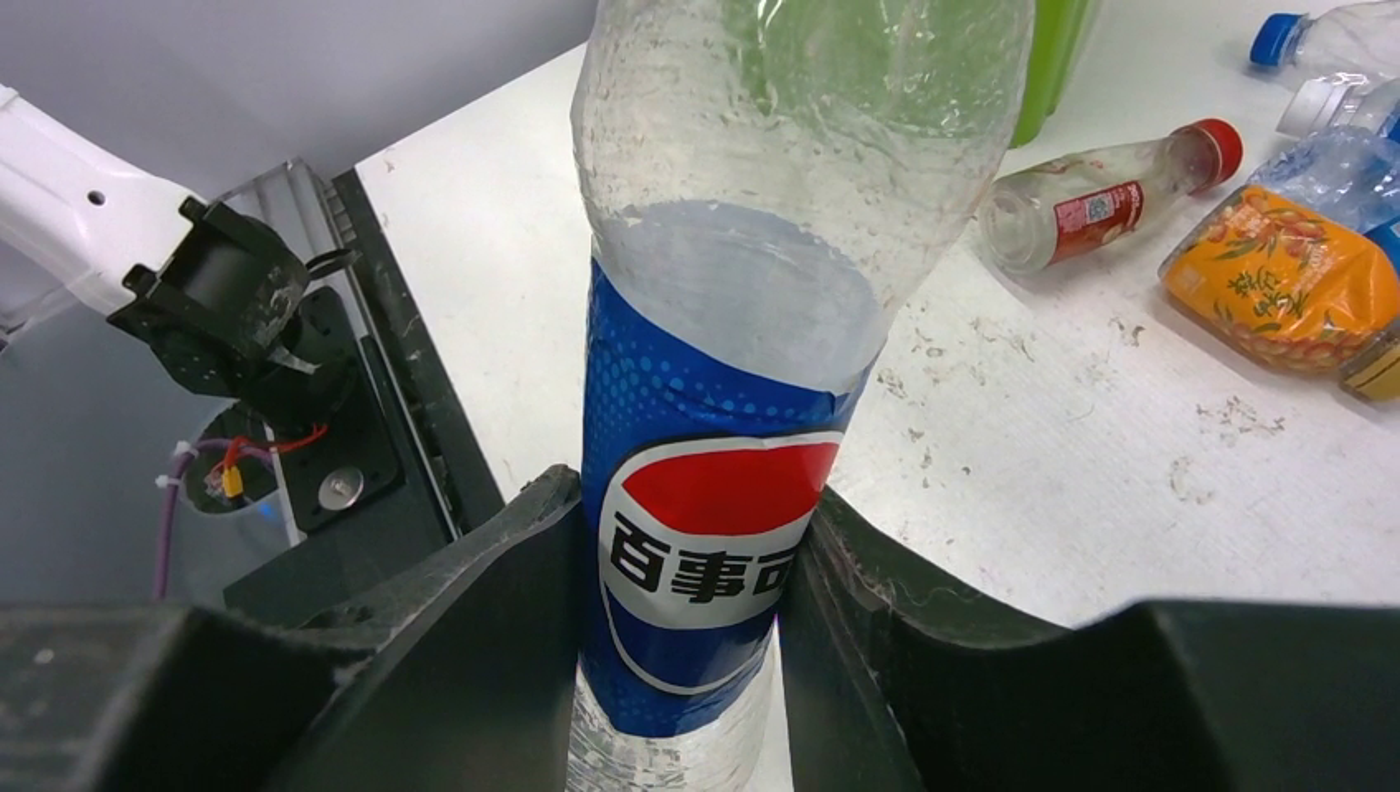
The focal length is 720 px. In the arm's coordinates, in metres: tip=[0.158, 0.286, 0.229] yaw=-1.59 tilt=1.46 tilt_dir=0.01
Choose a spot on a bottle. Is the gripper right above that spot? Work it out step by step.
Bottle: at (1092, 197)
Going straight down, the gripper lands at: (789, 695)
Gap right in the image ≈ 0.187 m
Gap up in the image ≈ 0.233 m
Image right, in the arm's axes = (cos(yaw), sin(yaw)) = (cos(-1.59), sin(-1.59)) = (-0.019, -1.000)
Image up, in the arm's axes = (-sin(yaw), cos(yaw)) = (1.000, -0.019)
Move = gap right × image right + gap up × image up = 0.187 × (-0.019, -1.000) + 0.233 × (1.000, -0.019) = (0.229, -0.191) m
Target = tip + move = (0.158, 0.286) + (0.229, -0.191) = (0.387, 0.095) m
Distance to move = √(0.229² + (-0.191)²) = 0.298 m
Lined up (within 0.02 m)? 0.298 ≥ 0.02, so no
